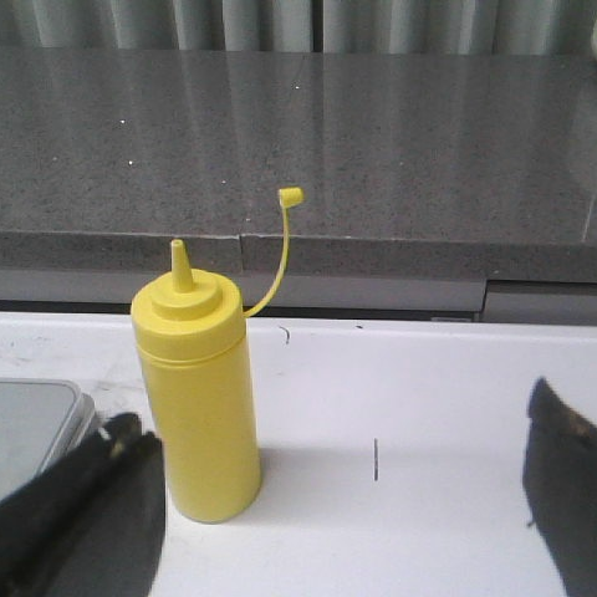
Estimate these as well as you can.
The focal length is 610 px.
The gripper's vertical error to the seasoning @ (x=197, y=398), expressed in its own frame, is 11 cm down.
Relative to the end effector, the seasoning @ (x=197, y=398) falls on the left.
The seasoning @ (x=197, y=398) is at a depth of 34 cm.
